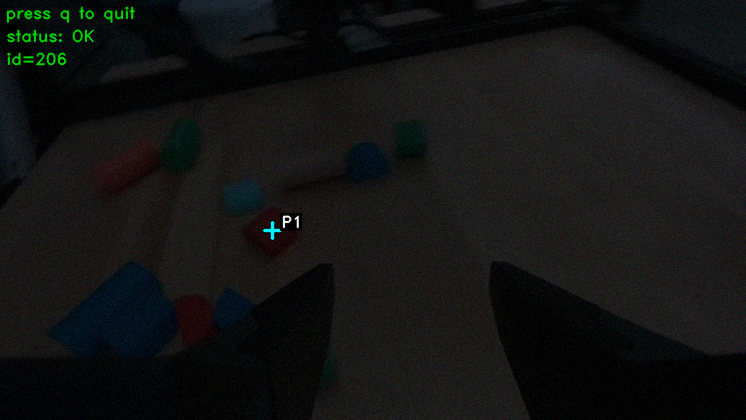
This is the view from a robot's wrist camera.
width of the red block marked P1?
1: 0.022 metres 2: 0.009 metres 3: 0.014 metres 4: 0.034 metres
4
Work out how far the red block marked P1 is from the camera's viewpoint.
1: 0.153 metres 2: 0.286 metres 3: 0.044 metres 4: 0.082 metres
2
